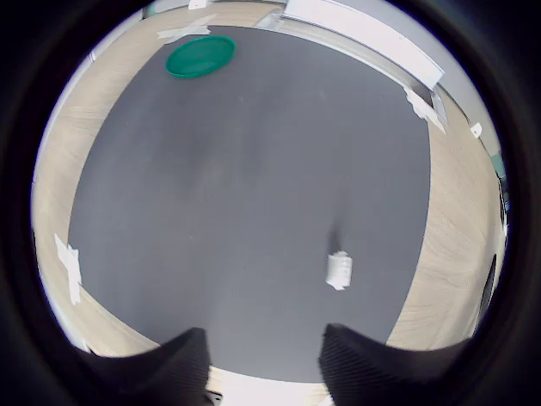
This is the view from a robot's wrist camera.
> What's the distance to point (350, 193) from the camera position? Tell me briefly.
Roughly 20.5 centimetres.
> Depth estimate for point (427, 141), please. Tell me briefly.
Maybe 23.3 centimetres.
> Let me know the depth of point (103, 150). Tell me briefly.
About 18.4 centimetres.
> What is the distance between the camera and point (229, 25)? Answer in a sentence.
That's 23.4 centimetres.
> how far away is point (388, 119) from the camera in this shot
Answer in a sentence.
I'd say 22.7 centimetres.
